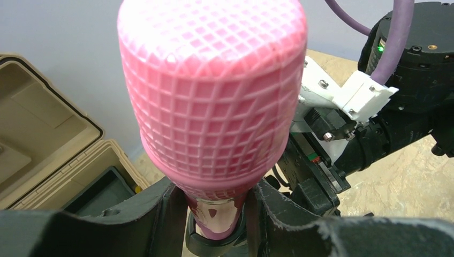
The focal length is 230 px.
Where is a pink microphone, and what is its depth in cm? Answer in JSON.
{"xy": [213, 53], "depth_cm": 4.6}
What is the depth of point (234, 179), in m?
0.076
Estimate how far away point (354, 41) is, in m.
0.701
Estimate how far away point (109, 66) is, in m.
0.546
